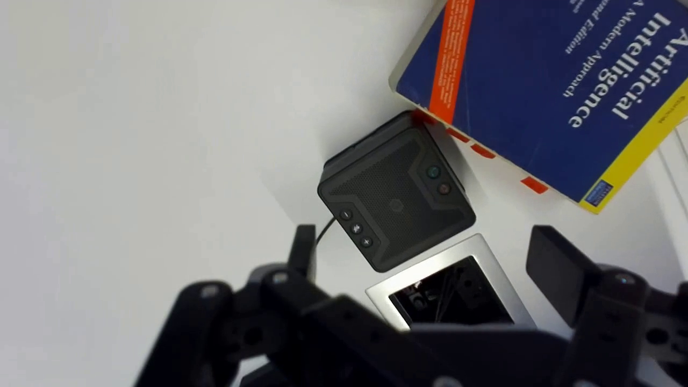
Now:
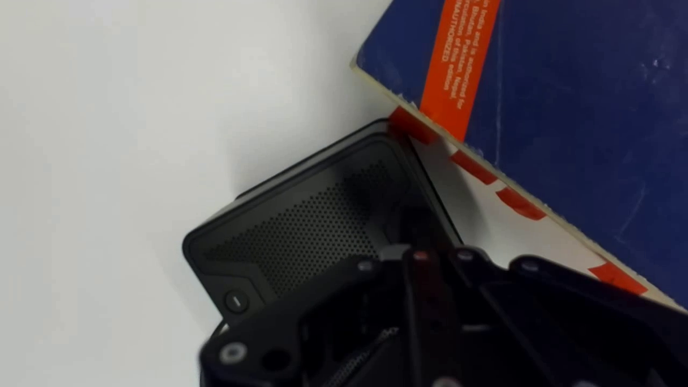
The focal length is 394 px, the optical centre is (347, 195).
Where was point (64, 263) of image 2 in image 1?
[225, 211]
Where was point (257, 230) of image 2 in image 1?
[354, 179]
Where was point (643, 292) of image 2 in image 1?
[546, 190]
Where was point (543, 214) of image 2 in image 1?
[494, 155]
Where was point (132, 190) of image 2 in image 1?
[264, 165]
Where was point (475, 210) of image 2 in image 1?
[460, 156]
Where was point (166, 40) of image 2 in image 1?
[281, 79]
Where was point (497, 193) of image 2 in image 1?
[471, 146]
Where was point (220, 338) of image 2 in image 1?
on the gripper
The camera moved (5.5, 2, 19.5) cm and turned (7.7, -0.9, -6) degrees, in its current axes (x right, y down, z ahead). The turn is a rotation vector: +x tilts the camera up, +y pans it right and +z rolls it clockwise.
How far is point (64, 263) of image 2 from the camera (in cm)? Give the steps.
In image 1: (225, 211)
Lens distortion: small
Corrected for the turn = (225, 211) rotated by (-7.7, 0.9, 6) degrees = (226, 252)
Shift in x = 226 - 64 = 162 px
Pixels from centre = 226 - 347 = -121 px
Depth = (focal length × move right - pixels from centre × move ahead) / shift = (394 × 5.5 - (-121) × 19.5) / 162 = (2167 - (-2359.5)) / 162 = 4526.5 / 162 = 27.9 cm
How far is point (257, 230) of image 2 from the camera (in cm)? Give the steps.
In image 1: (354, 179)
Lens distortion: small
Corrected for the turn = (354, 179) rotated by (-7.7, 0.9, 6) degrees = (359, 233)
Shift in x = 359 - 257 = 102 px
Pixels from centre = 359 - 347 = 12 px
Depth = (focal length × move right - pixels from centre × move ahead) / shift = (394 × 5.5 - 12 × 19.5) / 102 = (2167 - 234) / 102 = 1933 / 102 = 19.0 cm
